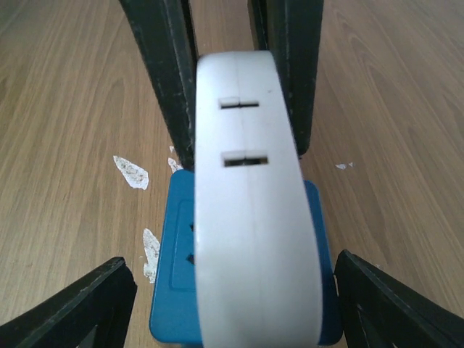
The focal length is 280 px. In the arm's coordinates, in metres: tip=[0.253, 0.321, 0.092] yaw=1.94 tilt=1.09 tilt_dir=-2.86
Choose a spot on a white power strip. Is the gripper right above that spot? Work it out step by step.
White power strip: pixel (258, 271)
Going straight down, the gripper lands at: (234, 272)
Offset right in the picture ≈ -0.006 m (as if seen from straight overhead; perspective puts the point's pixel right of the landing spot)
Offset up in the picture ≈ -0.017 m
Picture right, in the arm's axes = (cos(yaw), sin(yaw)) = (cos(1.94), sin(1.94)) = (-0.361, 0.933)
Picture up, in the arm's axes = (-sin(yaw), cos(yaw)) = (-0.933, -0.361)
Move = offset right × picture right + offset up × picture up = -0.006 × (-0.361, 0.933) + (-0.017) × (-0.933, -0.361) = (0.018, 0.001) m
Target = tip + move = (0.253, 0.321) + (0.018, 0.001) = (0.271, 0.322) m
Distance to move = √(0.018² + 0.001²) = 0.018 m
Lined up (within 0.02 m)? 0.018 < 0.02, so yes
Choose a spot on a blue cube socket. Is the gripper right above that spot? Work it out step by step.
Blue cube socket: pixel (175, 322)
Going straight down, the gripper lands at: (234, 272)
Offset right in the picture ≈ -0.017 m
Offset up in the picture ≈ -0.016 m
Picture right, in the arm's axes = (cos(yaw), sin(yaw)) = (cos(1.94), sin(1.94)) = (-0.361, 0.933)
Picture up, in the arm's axes = (-sin(yaw), cos(yaw)) = (-0.933, -0.361)
Move = offset right × picture right + offset up × picture up = -0.017 × (-0.361, 0.933) + (-0.016) × (-0.933, -0.361) = (0.021, -0.010) m
Target = tip + move = (0.253, 0.321) + (0.021, -0.010) = (0.274, 0.311) m
Distance to move = √(0.021² + (-0.010)²) = 0.023 m
Lined up (within 0.02 m)? 0.023 ≥ 0.02, so no
